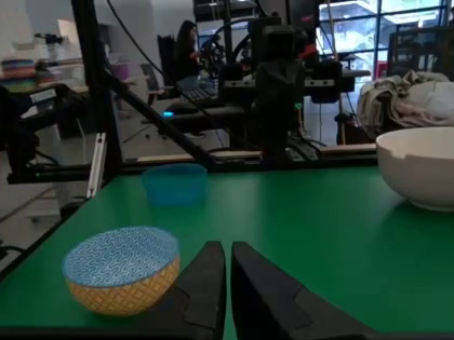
Q1. What is the remaining forward travel for the fingers to reach the white bowl at x=451, y=166?
(A) 31cm (B) 61cm
A1. (A)

Q2. Which way must you shift to be aligned with the white bowl at x=451, y=166: left or right?
(A) right (B) left
A2. (A)

